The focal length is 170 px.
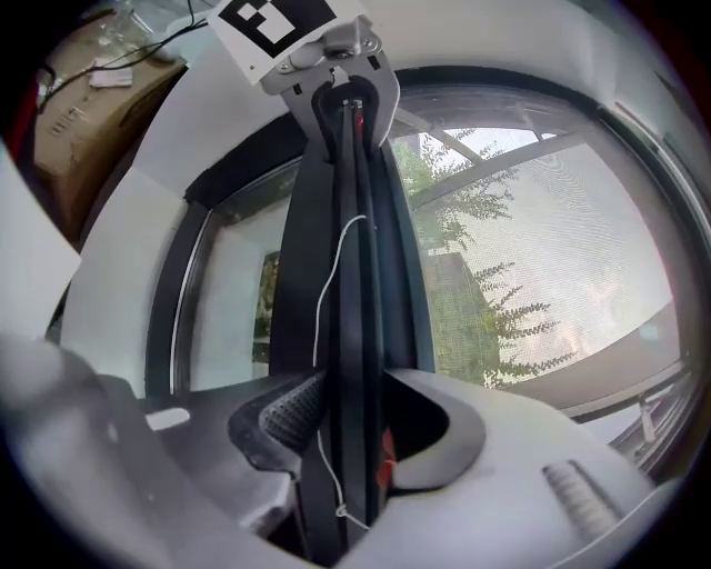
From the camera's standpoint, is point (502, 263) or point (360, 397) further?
point (502, 263)

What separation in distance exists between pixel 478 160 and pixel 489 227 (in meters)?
0.209

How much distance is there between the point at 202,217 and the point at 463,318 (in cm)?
93.8

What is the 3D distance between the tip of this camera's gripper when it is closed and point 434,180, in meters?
0.594

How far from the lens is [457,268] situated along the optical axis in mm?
406

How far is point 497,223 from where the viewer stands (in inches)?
14.13

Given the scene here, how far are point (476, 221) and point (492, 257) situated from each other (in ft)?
0.378

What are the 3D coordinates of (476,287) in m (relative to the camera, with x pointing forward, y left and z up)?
(0.367, -0.303, -0.007)

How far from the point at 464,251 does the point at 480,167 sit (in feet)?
0.901

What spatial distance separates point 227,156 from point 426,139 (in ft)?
1.851

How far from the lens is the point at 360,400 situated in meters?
0.084

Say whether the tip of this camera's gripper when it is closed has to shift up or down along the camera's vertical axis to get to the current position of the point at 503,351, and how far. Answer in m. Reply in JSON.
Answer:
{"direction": "down", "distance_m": 0.100}

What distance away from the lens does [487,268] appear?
359mm

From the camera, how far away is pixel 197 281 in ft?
1.637

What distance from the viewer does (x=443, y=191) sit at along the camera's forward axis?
1.535 feet

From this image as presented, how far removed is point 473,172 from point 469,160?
0.135ft

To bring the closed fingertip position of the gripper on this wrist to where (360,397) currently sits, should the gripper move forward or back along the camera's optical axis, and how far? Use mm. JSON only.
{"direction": "back", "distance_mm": 21}

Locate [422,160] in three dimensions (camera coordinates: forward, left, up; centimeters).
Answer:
(40.8, -19.9, 36.2)

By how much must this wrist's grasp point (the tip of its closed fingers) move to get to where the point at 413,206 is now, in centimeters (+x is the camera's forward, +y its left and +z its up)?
(43.5, -21.4, 32.7)

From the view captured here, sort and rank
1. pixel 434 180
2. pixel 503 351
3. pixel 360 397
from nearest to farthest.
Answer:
pixel 360 397, pixel 503 351, pixel 434 180

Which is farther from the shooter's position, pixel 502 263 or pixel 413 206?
pixel 413 206

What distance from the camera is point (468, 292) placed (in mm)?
376

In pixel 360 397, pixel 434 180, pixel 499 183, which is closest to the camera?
pixel 360 397

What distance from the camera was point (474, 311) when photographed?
35.7 centimetres

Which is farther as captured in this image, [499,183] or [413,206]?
[413,206]

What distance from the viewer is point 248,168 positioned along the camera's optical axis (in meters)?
0.412

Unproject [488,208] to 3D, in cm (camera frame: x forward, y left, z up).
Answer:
(37.8, -37.7, 21.4)
